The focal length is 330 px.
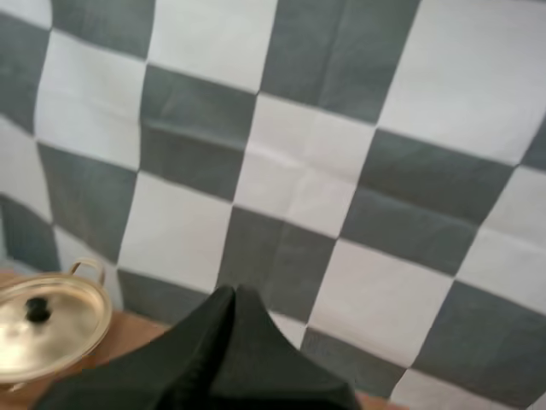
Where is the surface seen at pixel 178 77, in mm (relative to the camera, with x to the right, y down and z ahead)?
(-129, -176, 443)

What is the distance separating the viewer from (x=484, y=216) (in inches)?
15.50

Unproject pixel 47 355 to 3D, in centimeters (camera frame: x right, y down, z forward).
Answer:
(-26.8, 17.3, 38.5)

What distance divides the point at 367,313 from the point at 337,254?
0.320 ft

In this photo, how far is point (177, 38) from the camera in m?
0.43

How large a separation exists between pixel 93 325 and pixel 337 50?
469mm

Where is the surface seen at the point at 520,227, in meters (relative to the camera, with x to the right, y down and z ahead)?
(0.289, 0.023, 0.385)

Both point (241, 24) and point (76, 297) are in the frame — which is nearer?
point (241, 24)

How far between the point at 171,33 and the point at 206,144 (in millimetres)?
148

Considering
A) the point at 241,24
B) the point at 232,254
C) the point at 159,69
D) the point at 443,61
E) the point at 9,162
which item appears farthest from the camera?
the point at 9,162

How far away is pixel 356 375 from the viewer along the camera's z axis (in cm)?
51.3

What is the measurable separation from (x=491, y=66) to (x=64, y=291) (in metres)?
0.62

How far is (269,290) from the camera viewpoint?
20.08 inches

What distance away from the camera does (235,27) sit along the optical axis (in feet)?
1.34

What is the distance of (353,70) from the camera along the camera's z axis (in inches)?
15.40

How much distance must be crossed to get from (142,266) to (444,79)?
19.37 inches

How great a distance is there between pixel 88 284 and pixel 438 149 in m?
0.51

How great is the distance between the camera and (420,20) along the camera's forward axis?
35.9cm

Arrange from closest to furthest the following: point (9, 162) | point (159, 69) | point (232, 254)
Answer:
point (159, 69) < point (232, 254) < point (9, 162)

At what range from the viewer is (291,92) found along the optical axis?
418 mm

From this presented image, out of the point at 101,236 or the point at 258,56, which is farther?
the point at 101,236

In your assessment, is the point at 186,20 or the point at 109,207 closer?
the point at 186,20

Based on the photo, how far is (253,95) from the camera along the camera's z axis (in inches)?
16.96
